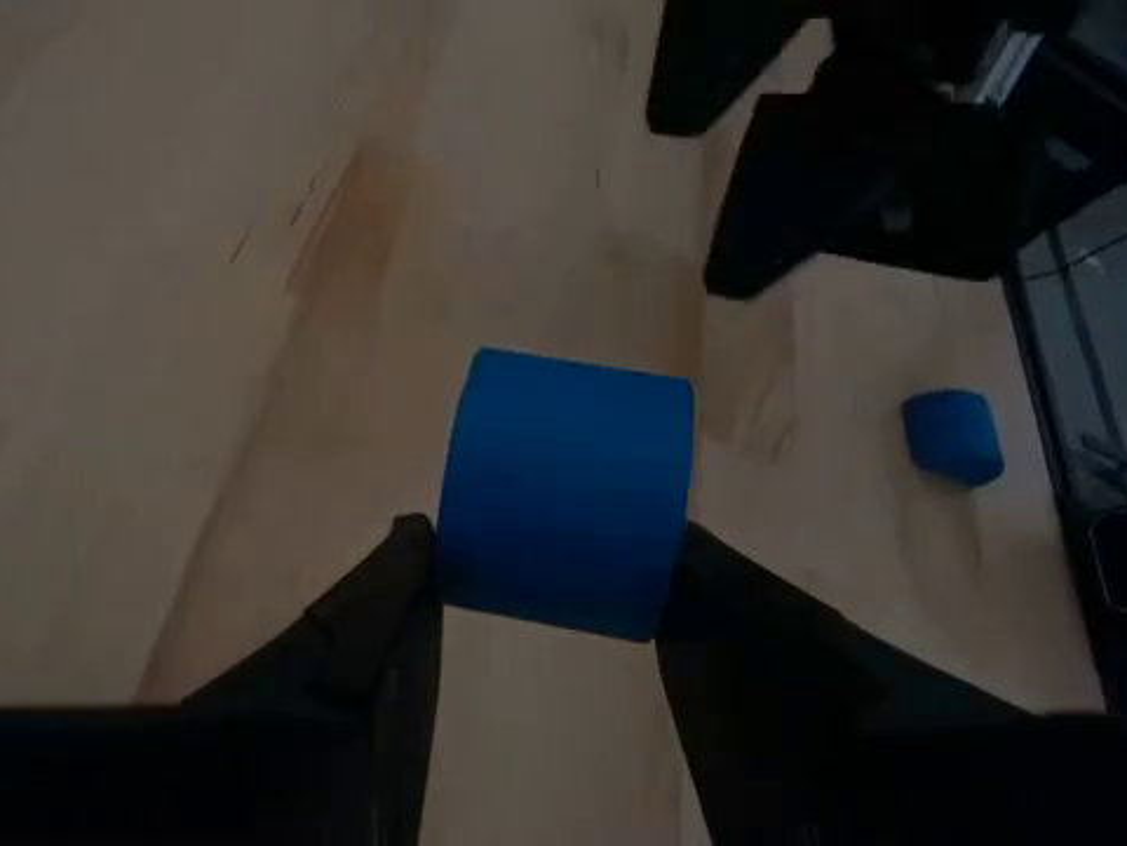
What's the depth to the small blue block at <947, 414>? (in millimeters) 300 millimeters.
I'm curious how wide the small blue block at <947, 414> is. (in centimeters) 3.2 centimeters.
